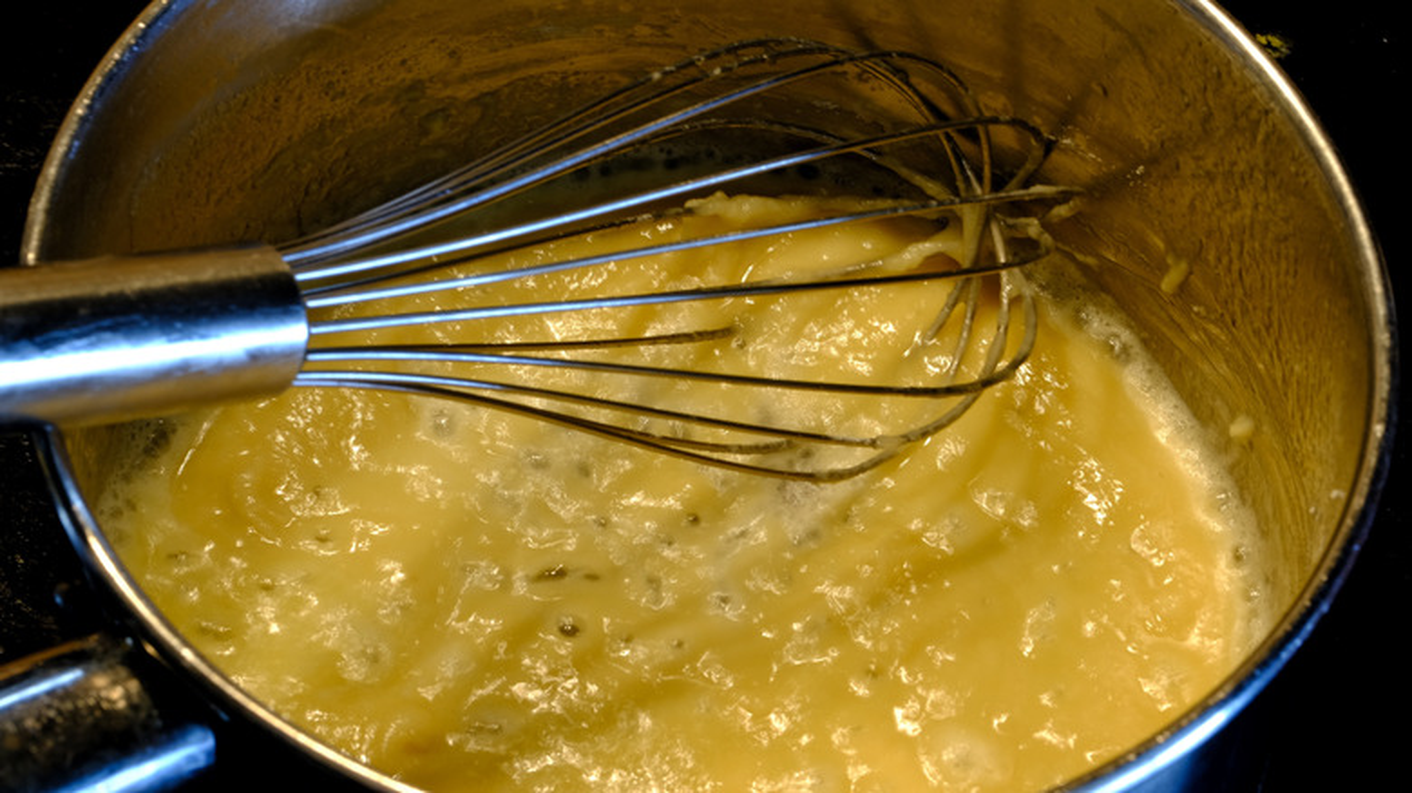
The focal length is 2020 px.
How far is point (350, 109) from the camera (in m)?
0.30
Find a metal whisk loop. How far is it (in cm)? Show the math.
Position in the image: (683, 355)
Edges: (308, 306), (1068, 192)
Size in pixels = sqrt((1068 - 308)^2 + (306 - 192)^2) = 769 px
Physical size: about 11.5 cm
Distance from the camera = focal length * physical size / size in pixels = 2020 * 11.5 / 769 = 30.2 cm
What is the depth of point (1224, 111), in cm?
27.4
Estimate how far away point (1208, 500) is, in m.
0.30
